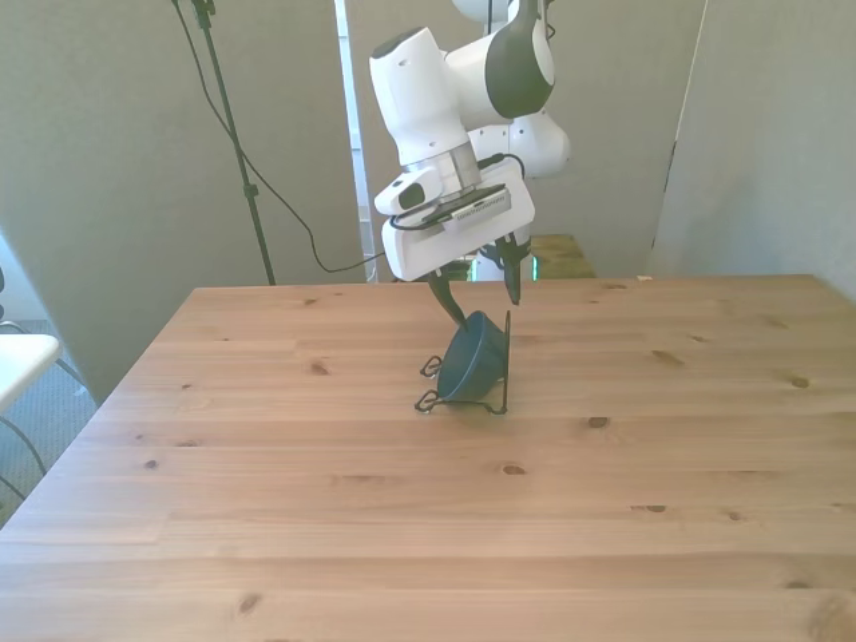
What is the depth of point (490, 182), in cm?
64.6
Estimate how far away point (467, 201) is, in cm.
64.1
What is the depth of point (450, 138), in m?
0.590
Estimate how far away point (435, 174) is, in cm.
59.5
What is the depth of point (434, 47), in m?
0.572
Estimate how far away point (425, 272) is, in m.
0.649
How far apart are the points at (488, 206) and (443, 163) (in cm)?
9.1
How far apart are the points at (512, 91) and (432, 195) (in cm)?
14.4
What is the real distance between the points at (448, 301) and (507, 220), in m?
0.127
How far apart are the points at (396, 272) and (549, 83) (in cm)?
27.7
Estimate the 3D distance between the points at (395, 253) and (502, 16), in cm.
39.3
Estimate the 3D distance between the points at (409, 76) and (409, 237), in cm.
17.3
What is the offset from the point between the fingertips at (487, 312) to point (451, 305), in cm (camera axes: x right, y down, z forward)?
-5.0, -0.8, -3.5
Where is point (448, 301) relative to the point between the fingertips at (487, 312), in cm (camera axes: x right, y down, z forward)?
-5.4, -1.3, -3.8
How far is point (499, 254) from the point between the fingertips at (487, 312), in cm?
7.8
